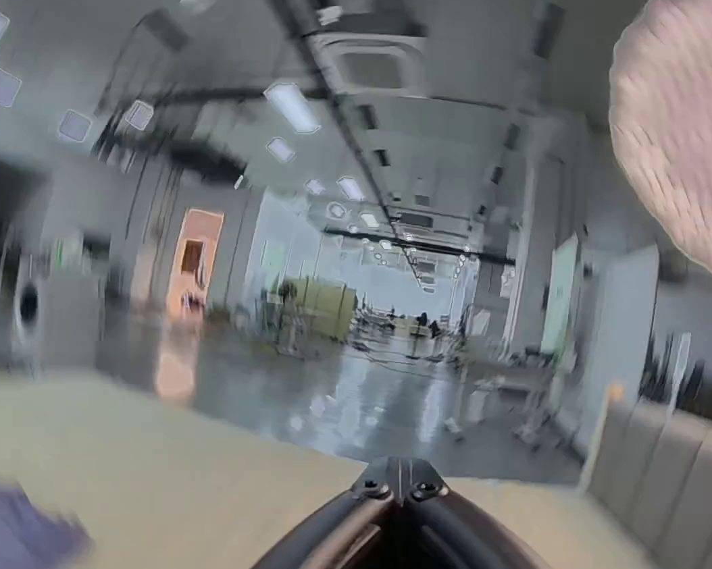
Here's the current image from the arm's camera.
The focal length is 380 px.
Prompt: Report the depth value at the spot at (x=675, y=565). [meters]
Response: About 0.464 m

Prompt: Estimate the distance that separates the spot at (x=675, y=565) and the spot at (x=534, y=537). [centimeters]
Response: About 46.8 cm

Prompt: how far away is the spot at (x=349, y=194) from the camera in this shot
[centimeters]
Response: About 731.2 cm

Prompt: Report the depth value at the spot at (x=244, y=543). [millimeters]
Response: About 639 mm

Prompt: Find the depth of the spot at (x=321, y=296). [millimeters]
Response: About 6916 mm

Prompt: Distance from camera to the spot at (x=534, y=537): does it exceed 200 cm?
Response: No

